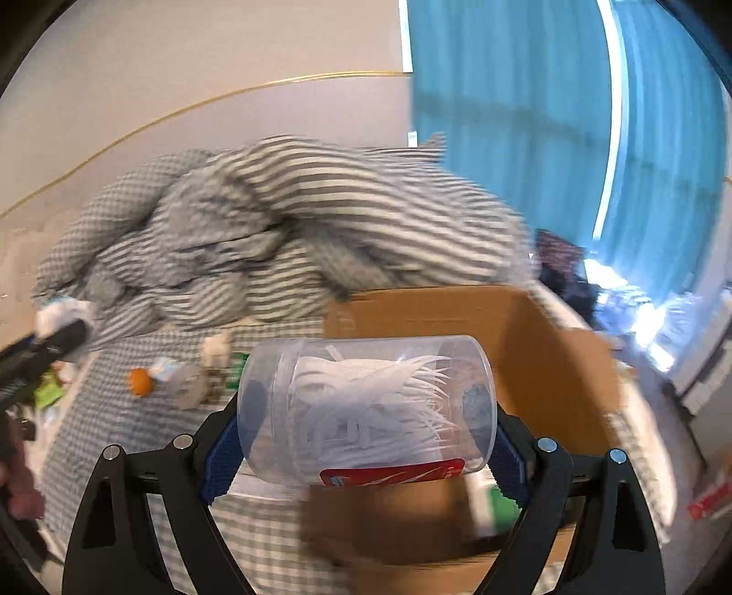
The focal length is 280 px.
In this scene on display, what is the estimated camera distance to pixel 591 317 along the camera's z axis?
1.253m

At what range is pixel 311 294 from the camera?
52.3 cm

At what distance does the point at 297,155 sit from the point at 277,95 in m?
1.006

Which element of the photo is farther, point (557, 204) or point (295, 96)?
point (557, 204)

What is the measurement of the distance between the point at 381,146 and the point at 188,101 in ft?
3.238

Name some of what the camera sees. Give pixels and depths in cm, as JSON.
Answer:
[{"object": "cardboard box", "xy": [549, 366], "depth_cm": 26.3}]

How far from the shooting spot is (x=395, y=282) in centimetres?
37.1

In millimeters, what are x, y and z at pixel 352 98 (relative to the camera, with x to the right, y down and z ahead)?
(-63, -932, 1013)

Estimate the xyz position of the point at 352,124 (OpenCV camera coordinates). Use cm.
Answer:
(-6.4, -82.8, 109.0)

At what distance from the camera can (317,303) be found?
1.723 feet

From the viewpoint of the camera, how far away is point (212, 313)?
1.719ft

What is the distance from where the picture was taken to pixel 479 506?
0.621ft

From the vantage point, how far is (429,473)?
8.2 centimetres

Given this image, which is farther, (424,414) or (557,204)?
(557,204)

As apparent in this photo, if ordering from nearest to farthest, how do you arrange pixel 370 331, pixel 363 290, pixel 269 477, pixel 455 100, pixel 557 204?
pixel 269 477 → pixel 370 331 → pixel 363 290 → pixel 455 100 → pixel 557 204

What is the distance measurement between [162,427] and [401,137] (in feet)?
4.486

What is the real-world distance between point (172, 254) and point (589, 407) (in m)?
0.671

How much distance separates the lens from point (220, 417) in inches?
3.25
